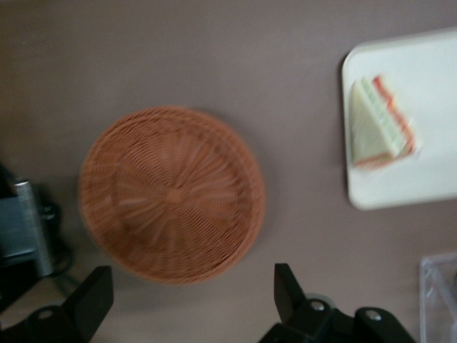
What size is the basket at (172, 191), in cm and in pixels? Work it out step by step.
True size ≈ 28.9 cm
Edges: (107, 129), (238, 260)
Size in pixels = √((238 - 107)² + (260 - 129)²) = 185 px
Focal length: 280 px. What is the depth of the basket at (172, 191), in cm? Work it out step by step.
Depth = focal length × true size / size in pixels = 280 × 28.9 / 185 = 43.7 cm
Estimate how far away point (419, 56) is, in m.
0.433
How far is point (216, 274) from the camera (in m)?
0.467
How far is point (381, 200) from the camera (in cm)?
48.6
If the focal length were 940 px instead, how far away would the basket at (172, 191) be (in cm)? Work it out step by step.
Depth = focal length × true size / size in pixels = 940 × 28.9 / 185 = 146.8 cm
